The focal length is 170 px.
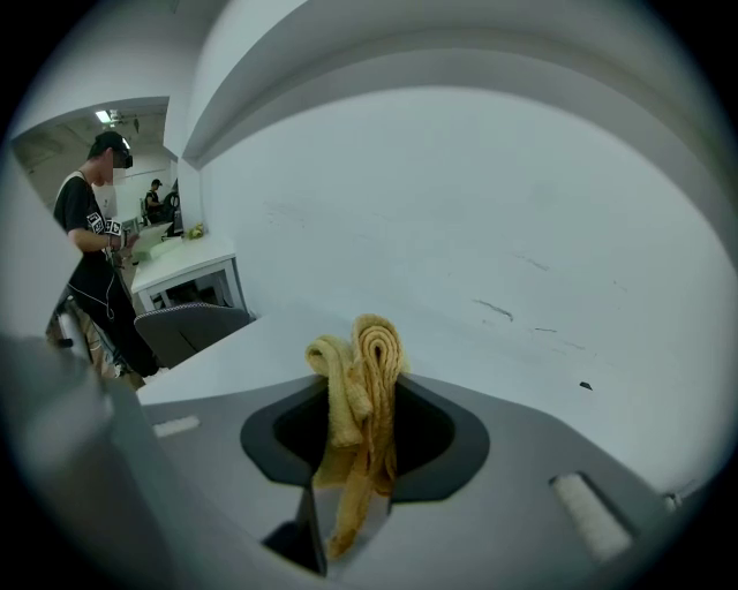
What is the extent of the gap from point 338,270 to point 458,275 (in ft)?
0.916

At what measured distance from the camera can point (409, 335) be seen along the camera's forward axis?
14.91 inches

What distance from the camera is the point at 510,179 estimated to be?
0.187 metres

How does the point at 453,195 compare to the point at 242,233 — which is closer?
the point at 453,195

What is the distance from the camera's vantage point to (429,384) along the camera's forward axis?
0.269 feet

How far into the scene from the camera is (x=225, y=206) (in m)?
0.777

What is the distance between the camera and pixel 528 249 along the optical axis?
0.205 metres

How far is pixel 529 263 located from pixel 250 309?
128.3cm

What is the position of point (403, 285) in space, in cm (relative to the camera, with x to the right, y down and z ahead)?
(6.9, -1.2, 34.7)

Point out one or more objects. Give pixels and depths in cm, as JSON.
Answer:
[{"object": "folded yellow cloth", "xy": [360, 380], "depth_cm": 8.1}]

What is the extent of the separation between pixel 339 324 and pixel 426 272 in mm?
301

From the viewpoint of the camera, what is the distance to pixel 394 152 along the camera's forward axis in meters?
0.264

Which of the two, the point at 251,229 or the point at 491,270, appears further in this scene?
the point at 251,229

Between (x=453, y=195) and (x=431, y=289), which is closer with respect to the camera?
(x=453, y=195)

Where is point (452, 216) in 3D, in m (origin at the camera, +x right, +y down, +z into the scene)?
(0.137, -0.122, 0.254)

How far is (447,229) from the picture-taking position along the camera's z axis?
0.874ft

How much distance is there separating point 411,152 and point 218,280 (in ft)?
6.611

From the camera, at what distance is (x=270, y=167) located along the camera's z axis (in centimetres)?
45.8
